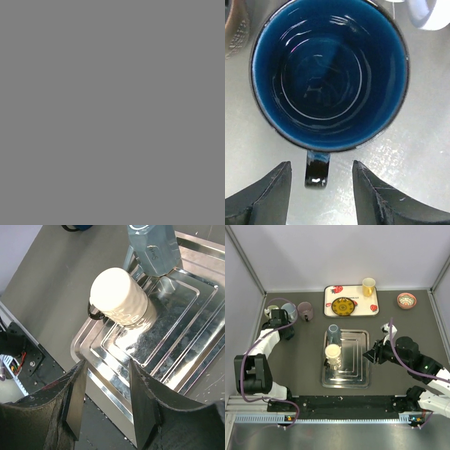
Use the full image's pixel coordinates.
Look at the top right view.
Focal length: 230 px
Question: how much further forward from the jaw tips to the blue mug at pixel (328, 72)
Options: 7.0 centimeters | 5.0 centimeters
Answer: 7.0 centimeters

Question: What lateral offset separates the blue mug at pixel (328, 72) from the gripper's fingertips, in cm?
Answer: 0.5 centimeters right.

